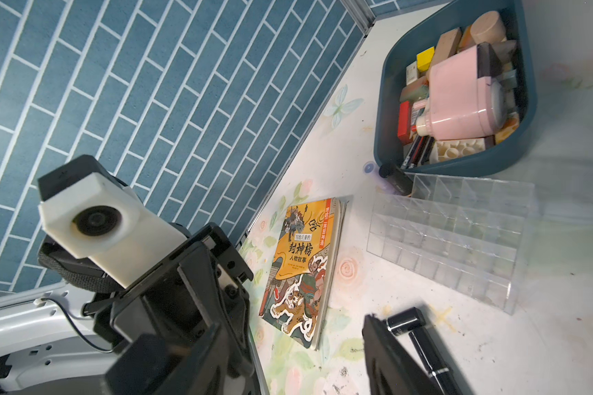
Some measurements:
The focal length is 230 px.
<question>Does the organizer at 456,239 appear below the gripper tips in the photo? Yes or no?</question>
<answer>No.</answer>
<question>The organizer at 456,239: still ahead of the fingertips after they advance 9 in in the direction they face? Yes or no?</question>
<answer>No.</answer>
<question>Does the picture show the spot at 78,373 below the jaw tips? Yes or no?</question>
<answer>Yes.</answer>
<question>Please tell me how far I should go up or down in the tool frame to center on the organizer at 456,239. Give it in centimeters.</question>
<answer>It's 7.4 cm down in the gripper's frame.</answer>
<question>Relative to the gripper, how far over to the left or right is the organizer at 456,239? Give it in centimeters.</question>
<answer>19.3 cm right or so.</answer>
